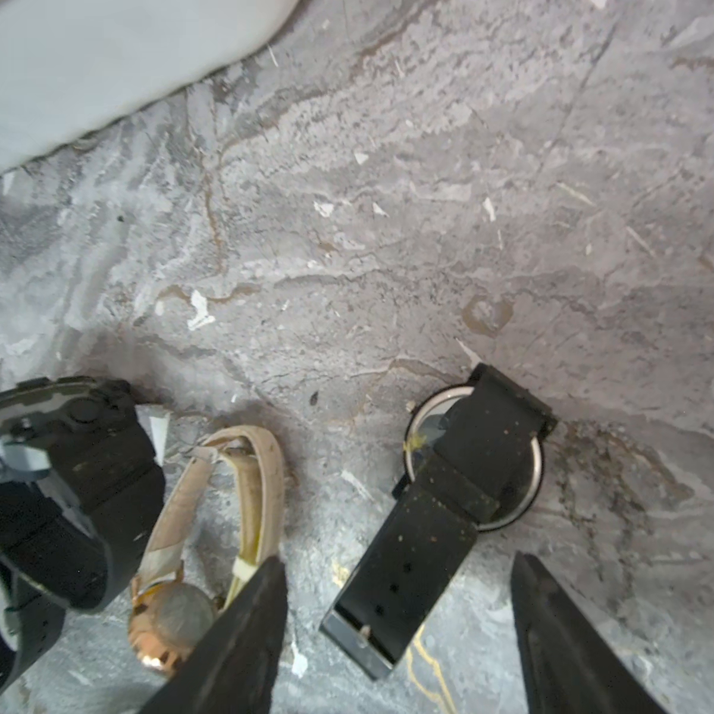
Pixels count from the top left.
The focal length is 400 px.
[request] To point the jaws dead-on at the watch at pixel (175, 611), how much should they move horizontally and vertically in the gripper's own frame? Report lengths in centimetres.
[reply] It's 7.9cm to the left and 4.7cm down in the gripper's frame.
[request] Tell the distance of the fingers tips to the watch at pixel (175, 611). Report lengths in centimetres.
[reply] I estimate 9.4cm.
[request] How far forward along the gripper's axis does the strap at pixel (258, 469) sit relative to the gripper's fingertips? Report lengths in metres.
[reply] The strap at pixel (258, 469) is 0.043m ahead.
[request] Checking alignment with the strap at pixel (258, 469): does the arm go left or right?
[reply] Going by the photo, left.
